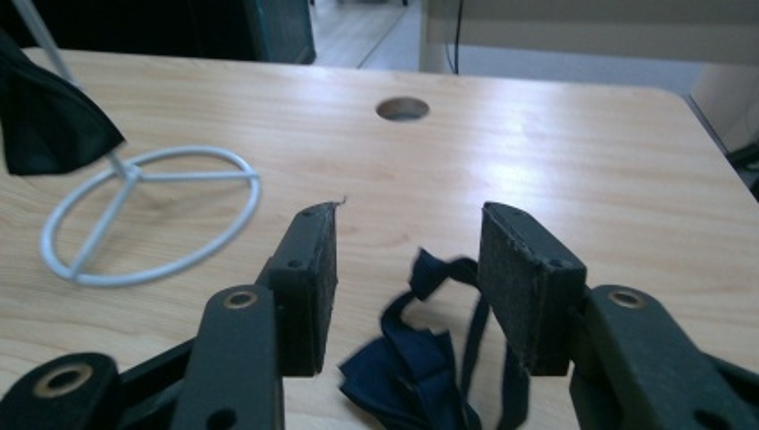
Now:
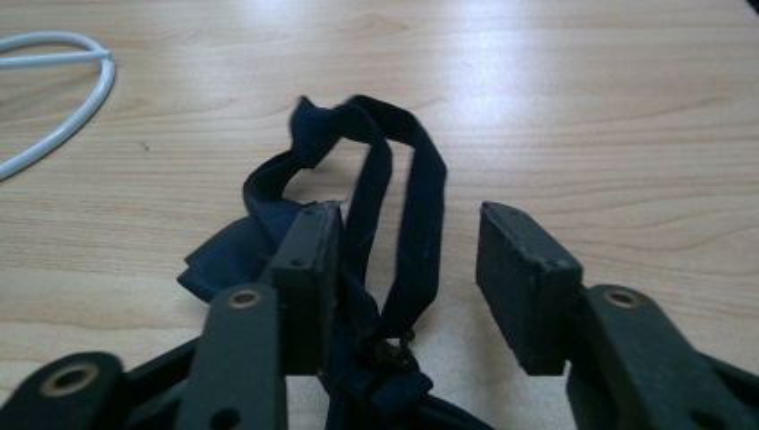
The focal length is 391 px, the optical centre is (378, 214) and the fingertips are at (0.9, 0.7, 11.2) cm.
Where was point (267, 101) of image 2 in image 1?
[382, 233]
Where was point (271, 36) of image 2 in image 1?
[380, 176]
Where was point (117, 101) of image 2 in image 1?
[263, 214]
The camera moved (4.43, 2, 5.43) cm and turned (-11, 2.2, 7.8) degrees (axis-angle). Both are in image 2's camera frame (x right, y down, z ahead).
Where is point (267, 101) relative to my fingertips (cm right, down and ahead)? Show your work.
In image 1: (382, 233)
Lens distortion: small
Corrected for the turn = (382, 233) rotated by (11, -2.2, -7.8) degrees = (364, 158)
Disparity in x = 364 - 267 = 97 px
Pixels from centre = 364 - 378 = -14 px
Depth = (focal length * move right - pixels from centre * move ahead) / disparity = (391 * 4.43 - (-14) * 5.43) / 97 = (1732.13 - (-76.02)) / 97 = 1808.15 / 97 = 18.6 cm
Right of the camera = (x - centre x) * depth / focal length = (267 - 378) * 18.6 / 391 = -5.3 cm
Down from the camera = (y - centre y) * depth / focal length = (101 - 214) * 18.6 / 391 = -5.4 cm
Offset = (right, down, depth) - fingertips = (-5.3, -5.4, 18.6) - (0.9, 0.7, 11.2) = (-6.2, -6.1, 7.4) cm
Would closing now pinch that exact spot? no
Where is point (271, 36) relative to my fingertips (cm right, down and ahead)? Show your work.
In image 1: (380, 176)
Lens distortion: small
Corrected for the turn = (380, 176) rotated by (11, -2.2, -7.8) degrees = (354, 99)
Disparity in x = 354 - 271 = 83 px
Pixels from centre = 354 - 378 = -24 px
Depth = (focal length * move right - pixels from centre * move ahead) / disparity = (391 * 4.43 - (-24) * 5.43) / 83 = (1732.13 - (-130.32)) / 83 = 1862.45 / 83 = 22.4 cm
Right of the camera = (x - centre x) * depth / focal length = (271 - 378) * 22.4 / 391 = -6.1 cm
Down from the camera = (y - centre y) * depth / focal length = (36 - 214) * 22.4 / 391 = -10.2 cm
Offset = (right, down, depth) - fingertips = (-6.1, -10.2, 22.4) - (0.9, 0.7, 11.2) = (-7.0, -10.9, 11.2) cm
Would closing now pinch that exact spot? no
